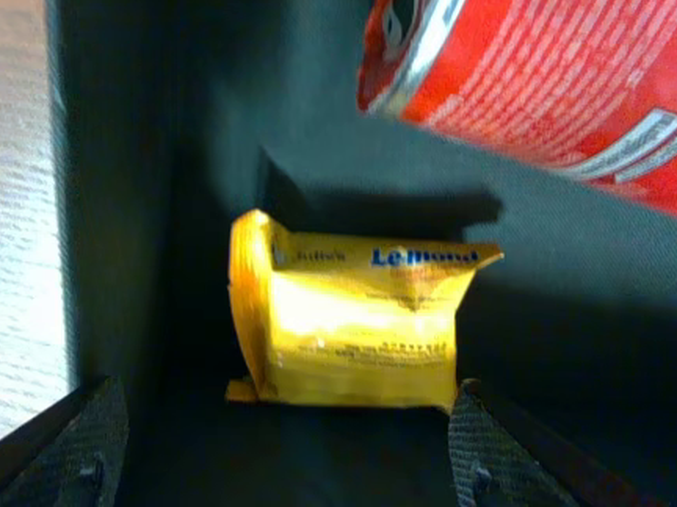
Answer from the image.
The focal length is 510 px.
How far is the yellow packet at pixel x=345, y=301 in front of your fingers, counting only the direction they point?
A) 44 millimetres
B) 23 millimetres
A
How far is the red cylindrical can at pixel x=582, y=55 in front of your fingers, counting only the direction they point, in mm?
11 millimetres
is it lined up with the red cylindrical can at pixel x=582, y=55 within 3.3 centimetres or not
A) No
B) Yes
A
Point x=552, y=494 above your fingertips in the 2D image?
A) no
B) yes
A
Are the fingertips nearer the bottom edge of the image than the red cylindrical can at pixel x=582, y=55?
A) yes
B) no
A
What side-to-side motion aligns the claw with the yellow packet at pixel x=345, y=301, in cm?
1.7 centimetres to the right
